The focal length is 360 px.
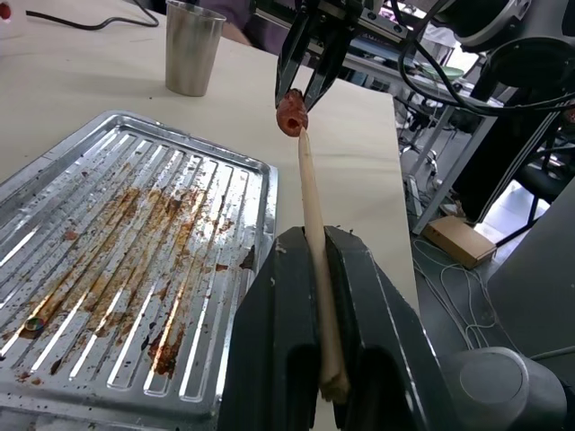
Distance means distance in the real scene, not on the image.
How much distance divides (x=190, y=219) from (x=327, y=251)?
0.535 ft

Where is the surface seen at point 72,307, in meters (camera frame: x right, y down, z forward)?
(-0.096, 0.041, 0.156)

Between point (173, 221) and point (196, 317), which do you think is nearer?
point (196, 317)

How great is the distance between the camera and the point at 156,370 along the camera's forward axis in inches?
5.74

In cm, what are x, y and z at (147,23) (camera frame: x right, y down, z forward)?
(-27.2, -38.0, 68.6)

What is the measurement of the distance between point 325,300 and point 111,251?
0.154 m

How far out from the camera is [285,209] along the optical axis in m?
0.283

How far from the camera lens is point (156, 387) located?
0.459 ft

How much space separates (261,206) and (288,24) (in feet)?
0.450

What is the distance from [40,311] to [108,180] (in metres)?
0.107

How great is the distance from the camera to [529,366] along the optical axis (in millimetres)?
342

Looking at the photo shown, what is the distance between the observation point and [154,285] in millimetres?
180

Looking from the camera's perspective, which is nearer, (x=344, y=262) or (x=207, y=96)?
(x=344, y=262)

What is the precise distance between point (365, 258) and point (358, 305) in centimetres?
1.4

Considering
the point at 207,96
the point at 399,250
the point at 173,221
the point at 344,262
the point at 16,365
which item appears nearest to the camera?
the point at 344,262

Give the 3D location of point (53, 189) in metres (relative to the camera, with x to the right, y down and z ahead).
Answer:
(-0.139, -0.016, 0.209)

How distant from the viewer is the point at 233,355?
0.202 ft

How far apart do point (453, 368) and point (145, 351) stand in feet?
1.126

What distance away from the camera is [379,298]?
0.218 ft

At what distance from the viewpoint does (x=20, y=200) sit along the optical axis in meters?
0.190

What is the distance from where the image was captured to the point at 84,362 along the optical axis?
140 millimetres

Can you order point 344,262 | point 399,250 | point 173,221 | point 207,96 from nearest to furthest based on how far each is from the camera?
point 344,262
point 173,221
point 399,250
point 207,96

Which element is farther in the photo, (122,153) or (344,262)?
(122,153)
